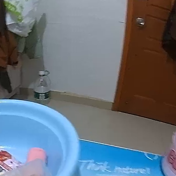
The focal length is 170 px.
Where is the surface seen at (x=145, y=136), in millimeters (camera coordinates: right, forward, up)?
(523, 1433, -391)

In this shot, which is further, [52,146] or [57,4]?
[57,4]

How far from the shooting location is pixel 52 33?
1.59 m

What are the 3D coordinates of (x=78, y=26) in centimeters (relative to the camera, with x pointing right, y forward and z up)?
(-6.4, 153.6, 57.0)

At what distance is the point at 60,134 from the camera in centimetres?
26.6

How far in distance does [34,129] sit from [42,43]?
1.47 m

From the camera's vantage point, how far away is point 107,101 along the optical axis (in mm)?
1746

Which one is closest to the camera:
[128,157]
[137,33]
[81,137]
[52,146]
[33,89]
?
[52,146]

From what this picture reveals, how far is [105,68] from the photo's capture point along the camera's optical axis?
64.71 inches

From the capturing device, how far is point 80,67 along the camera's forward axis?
1.68 meters

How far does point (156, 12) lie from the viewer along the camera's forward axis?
1.37 meters

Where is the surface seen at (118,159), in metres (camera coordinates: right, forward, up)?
(0.070, 0.347, -0.148)

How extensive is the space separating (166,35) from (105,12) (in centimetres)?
54.9

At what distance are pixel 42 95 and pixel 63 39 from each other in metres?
0.58

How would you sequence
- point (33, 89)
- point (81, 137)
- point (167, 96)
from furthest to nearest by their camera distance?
point (33, 89) → point (167, 96) → point (81, 137)

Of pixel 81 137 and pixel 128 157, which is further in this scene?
pixel 81 137

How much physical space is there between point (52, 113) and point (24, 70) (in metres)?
1.59

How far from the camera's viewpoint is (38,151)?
273 millimetres

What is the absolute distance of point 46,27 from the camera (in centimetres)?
156.9

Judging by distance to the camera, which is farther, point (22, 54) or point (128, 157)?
point (22, 54)

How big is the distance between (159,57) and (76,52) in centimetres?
77.2

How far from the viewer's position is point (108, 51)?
5.178 ft

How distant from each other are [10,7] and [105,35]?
2.760 ft
